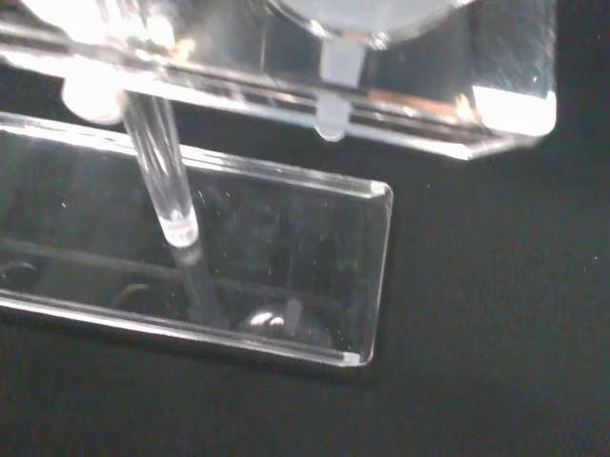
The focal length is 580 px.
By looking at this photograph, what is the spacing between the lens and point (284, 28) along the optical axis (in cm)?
12.2

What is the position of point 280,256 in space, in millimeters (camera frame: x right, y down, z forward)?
(-14, 14, 291)

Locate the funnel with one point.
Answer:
(362,14)

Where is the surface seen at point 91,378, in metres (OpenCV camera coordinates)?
(-0.096, 0.066, 0.261)

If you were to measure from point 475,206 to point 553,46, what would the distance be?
197 mm

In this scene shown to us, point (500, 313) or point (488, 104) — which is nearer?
point (488, 104)

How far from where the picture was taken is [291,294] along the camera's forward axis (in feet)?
0.930

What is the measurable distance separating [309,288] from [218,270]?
0.148 ft

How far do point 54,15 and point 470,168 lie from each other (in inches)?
9.79

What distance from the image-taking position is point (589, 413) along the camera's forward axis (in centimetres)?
27.3

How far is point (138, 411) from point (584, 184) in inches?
10.24

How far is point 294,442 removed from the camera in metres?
0.257

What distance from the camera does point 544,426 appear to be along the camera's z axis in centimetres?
26.9

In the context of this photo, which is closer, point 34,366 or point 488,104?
point 488,104

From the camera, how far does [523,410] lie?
0.271 meters

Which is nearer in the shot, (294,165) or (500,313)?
(500,313)

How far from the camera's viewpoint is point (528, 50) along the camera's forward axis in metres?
0.122

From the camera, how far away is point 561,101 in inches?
13.75
